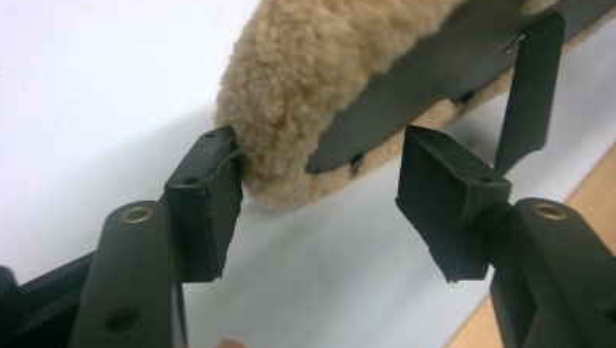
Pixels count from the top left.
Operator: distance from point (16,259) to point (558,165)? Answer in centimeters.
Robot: Approximately 28.9 centimeters.
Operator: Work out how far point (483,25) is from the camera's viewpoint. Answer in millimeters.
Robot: Approximately 114 millimeters.
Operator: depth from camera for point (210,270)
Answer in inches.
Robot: 3.2 inches from the camera.
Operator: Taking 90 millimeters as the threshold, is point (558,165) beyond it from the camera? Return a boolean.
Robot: true
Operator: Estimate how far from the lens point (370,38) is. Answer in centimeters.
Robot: Roughly 7.7 centimeters.
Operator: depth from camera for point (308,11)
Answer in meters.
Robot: Depth: 0.077 meters.
